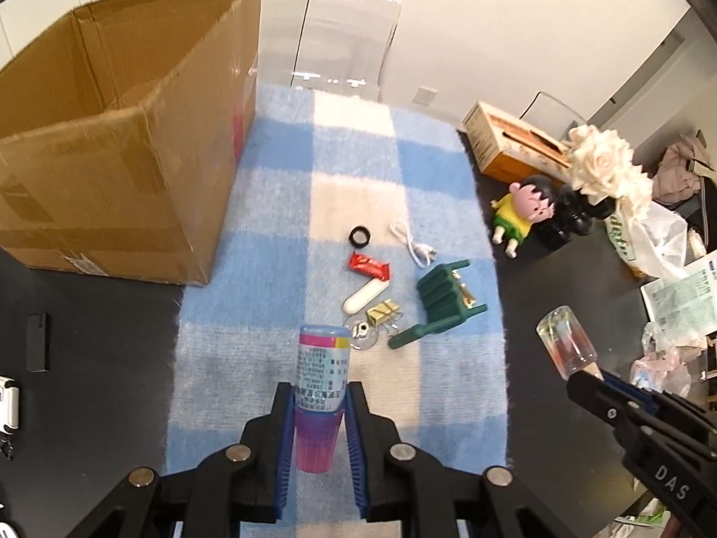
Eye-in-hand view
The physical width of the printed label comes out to 0.017 meters.
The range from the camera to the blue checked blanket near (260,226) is 0.347 meters.
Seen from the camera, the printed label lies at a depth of 0.109 meters.
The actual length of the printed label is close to 0.027 meters.
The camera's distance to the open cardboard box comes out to 0.122 meters.
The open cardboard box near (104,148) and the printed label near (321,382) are 0.157 meters apart.
